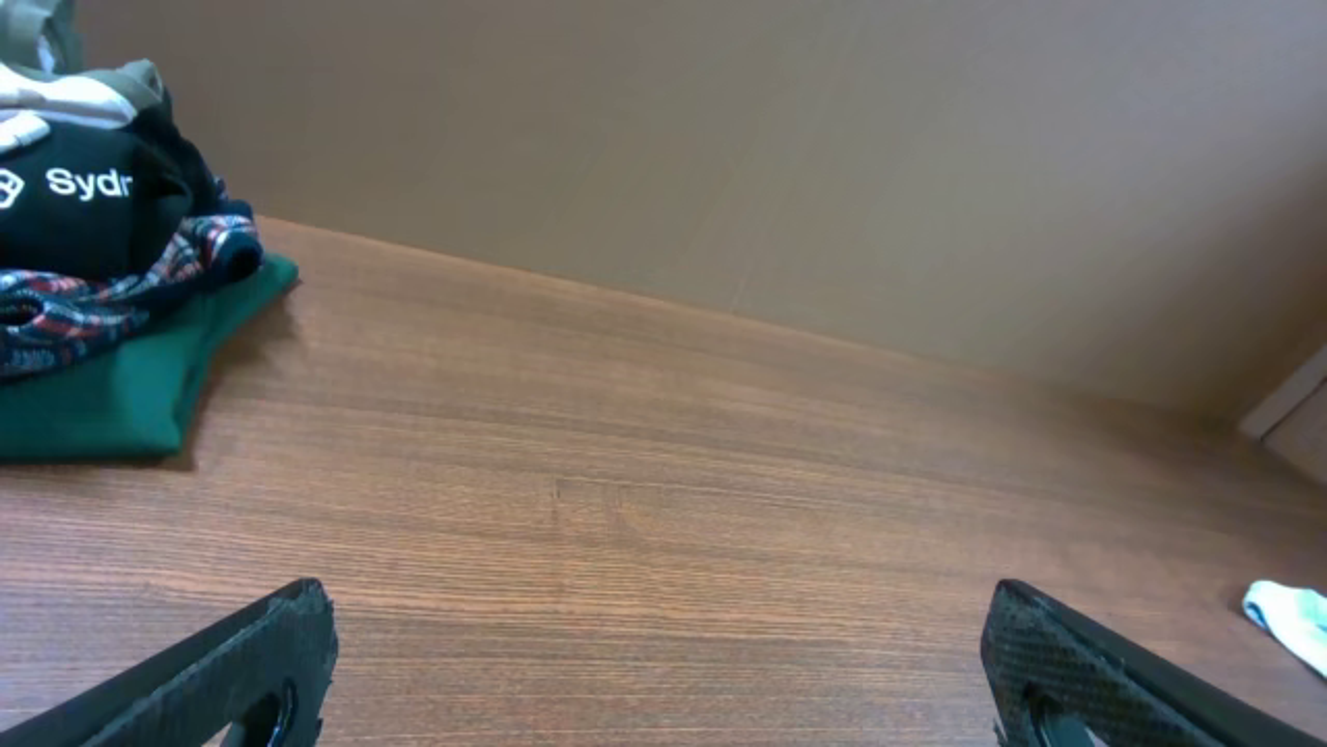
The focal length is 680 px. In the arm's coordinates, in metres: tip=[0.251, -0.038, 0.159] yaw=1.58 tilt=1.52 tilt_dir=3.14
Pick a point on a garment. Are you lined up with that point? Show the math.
Garment: pixel (108, 407)
Spot straight below the gripper: below the picture
Offset right in the picture ≈ -0.207 m
Offset up in the picture ≈ 0.179 m
Picture right, in the arm's axes = (cos(yaw), sin(yaw)) = (cos(1.58), sin(1.58)) = (-0.009, 1.000)
Picture up, in the arm's axes = (-sin(yaw), cos(yaw)) = (-1.000, -0.009)
Move = offset right × picture right + offset up × picture up = -0.207 × (-0.009, 1.000) + 0.179 × (-1.000, -0.009) = (-0.177, -0.209) m
New position = tip + move = (0.251, -0.038) + (-0.177, -0.209) = (0.074, -0.247) m
Length of the move = √((-0.177)² + (-0.209)²) = 0.274 m
Lined up (within 0.02 m)? 0.274 ≥ 0.02, so no
